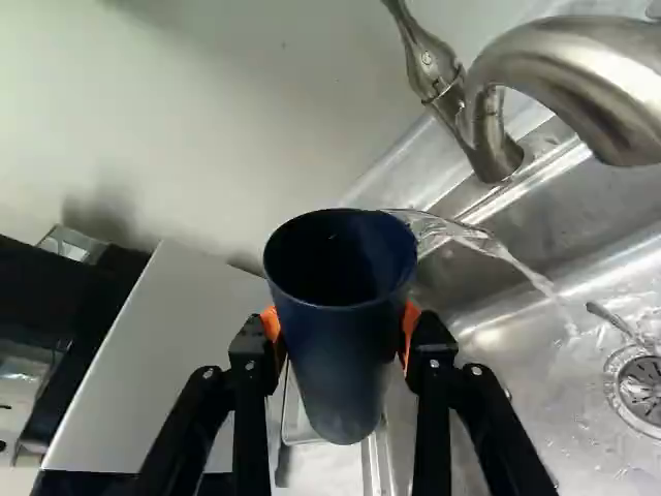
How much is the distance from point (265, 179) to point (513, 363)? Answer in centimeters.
approx. 53.6 cm

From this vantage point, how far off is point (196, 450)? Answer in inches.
approx. 3.9 in

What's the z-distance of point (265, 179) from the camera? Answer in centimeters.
approx. 45.5 cm

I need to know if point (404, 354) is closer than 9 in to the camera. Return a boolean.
true

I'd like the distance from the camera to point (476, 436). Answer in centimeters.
approx. 10.9 cm

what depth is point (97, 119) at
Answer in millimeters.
approx. 368 mm

